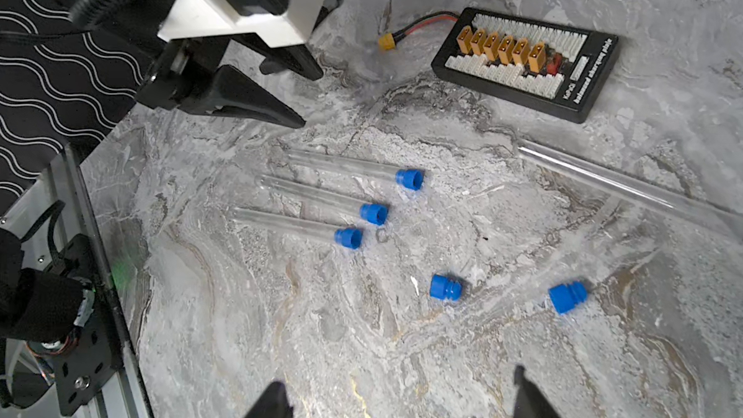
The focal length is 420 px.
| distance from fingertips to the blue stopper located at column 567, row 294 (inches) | 7.7 |
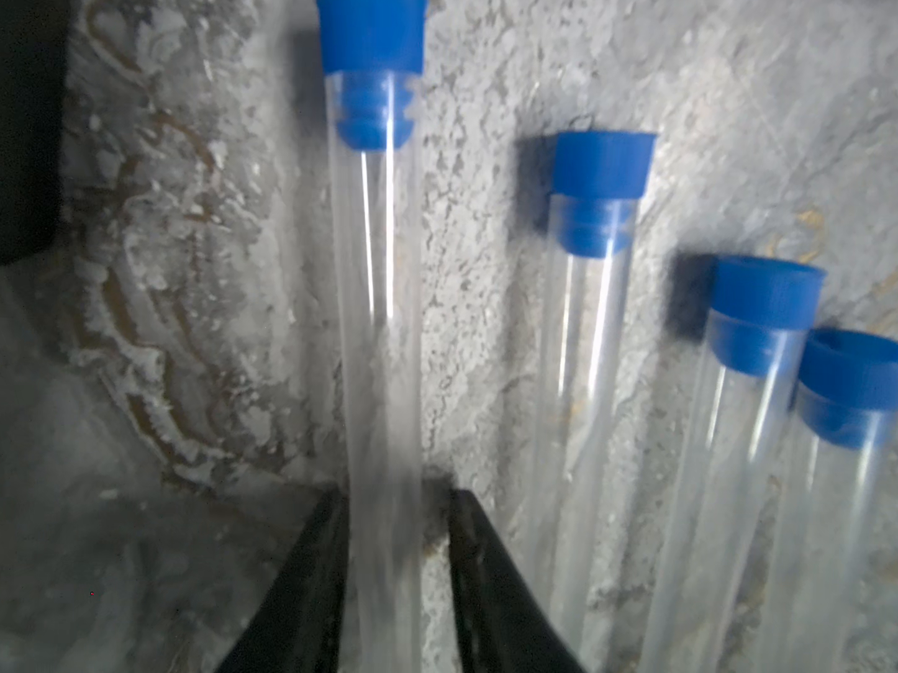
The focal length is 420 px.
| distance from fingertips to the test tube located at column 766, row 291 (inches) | 3.3 |
